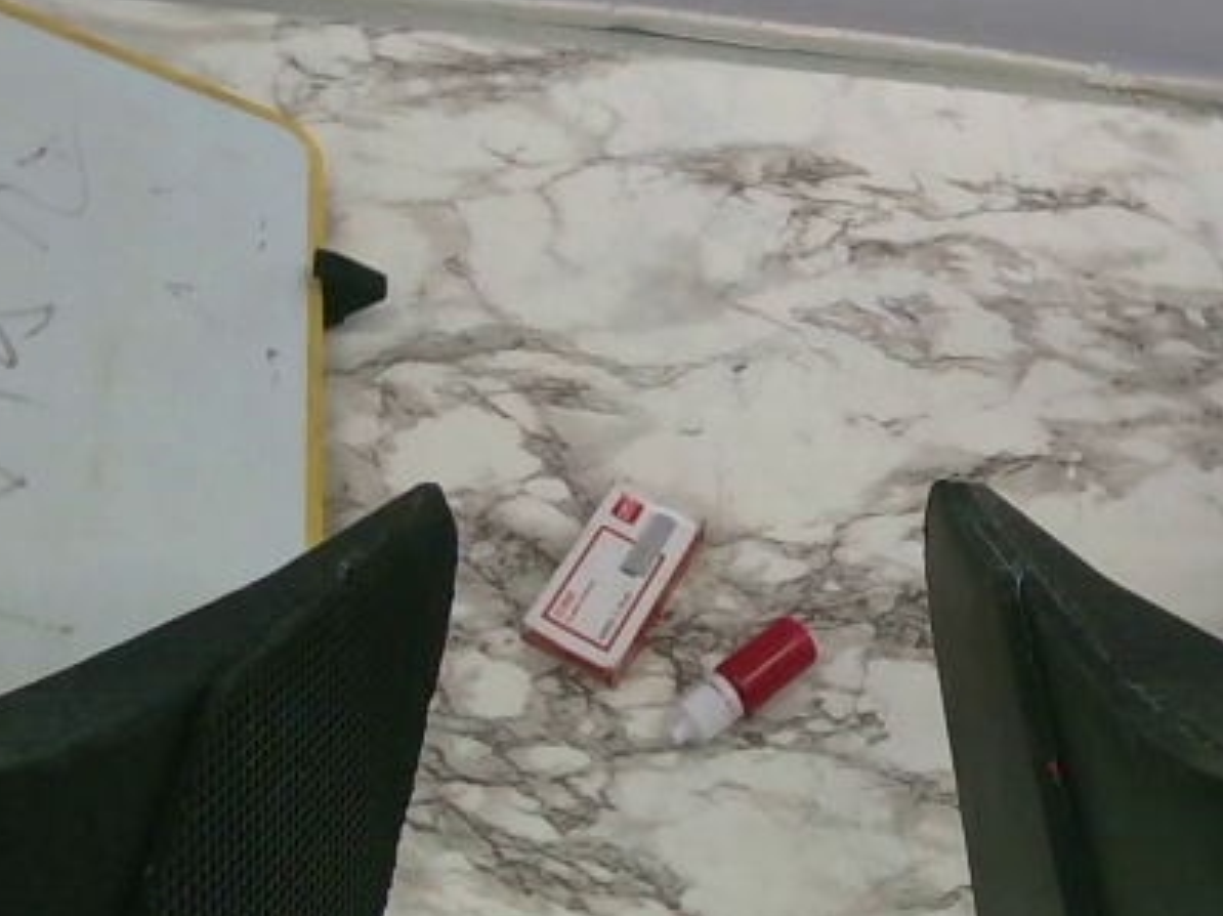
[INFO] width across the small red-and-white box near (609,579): 1.6 inches
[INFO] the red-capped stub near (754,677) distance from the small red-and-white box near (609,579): 2.4 inches
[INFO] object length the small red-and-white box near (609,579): 2.6 inches
